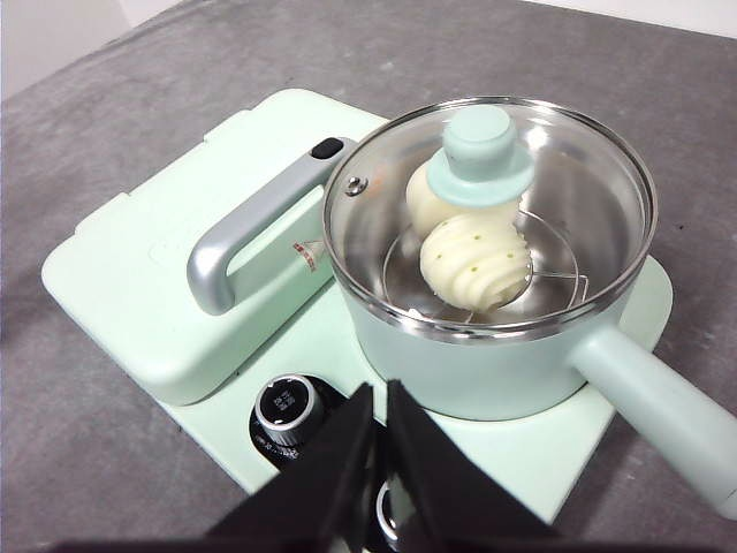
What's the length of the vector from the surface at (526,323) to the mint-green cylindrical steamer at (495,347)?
about 1.7cm
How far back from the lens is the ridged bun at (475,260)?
about 25.5cm
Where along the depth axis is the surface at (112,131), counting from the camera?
about 61.6cm
